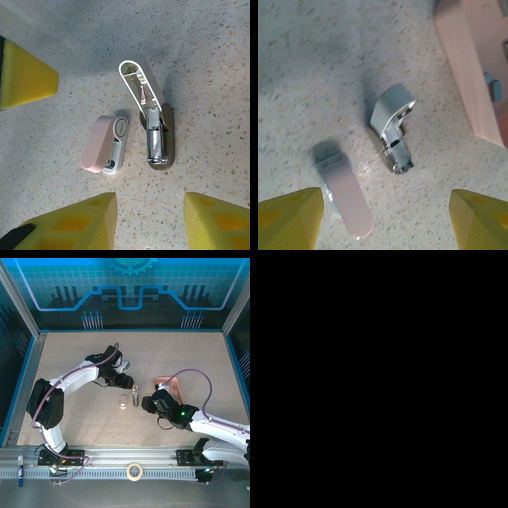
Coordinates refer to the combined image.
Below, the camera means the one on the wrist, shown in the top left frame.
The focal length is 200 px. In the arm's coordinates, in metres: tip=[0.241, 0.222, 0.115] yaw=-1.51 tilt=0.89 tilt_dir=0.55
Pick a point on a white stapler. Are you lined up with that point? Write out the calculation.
White stapler: at (154, 130)
Where the gripper would land if it went straight down: (209, 195)
Offset right in the picture ≈ -0.041 m
Offset up in the picture ≈ 0.062 m
Picture right, in the arm's axes = (cos(yaw), sin(yaw)) = (cos(-1.51), sin(-1.51)) = (0.061, -0.998)
Picture up, in the arm's axes = (-sin(yaw), cos(yaw)) = (0.998, 0.061)
Move = offset right × picture right + offset up × picture up = -0.041 × (0.061, -0.998) + 0.062 × (0.998, 0.061) = (0.059, 0.045) m
Goal = tip + move = (0.241, 0.222) + (0.059, 0.045) = (0.300, 0.267) m
Distance to move = √(0.059² + 0.045²) = 0.074 m
Lined up (within 0.02 m)? 0.074 ≥ 0.02, so no
